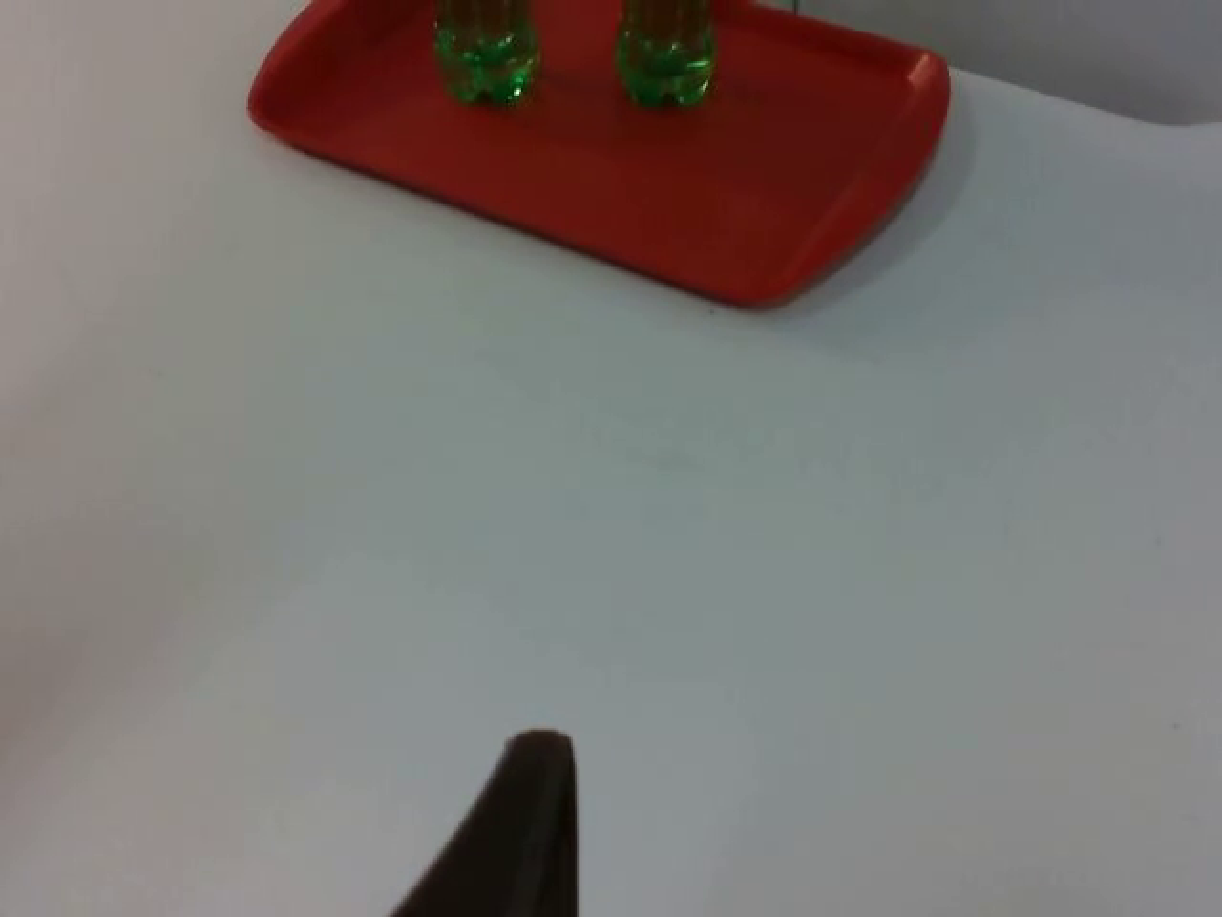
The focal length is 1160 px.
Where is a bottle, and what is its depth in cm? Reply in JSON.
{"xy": [663, 52], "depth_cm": 67.7}
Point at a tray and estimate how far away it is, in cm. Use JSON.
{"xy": [732, 199], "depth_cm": 64.1}
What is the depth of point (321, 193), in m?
0.66
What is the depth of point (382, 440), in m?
0.54
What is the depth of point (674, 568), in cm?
48.6
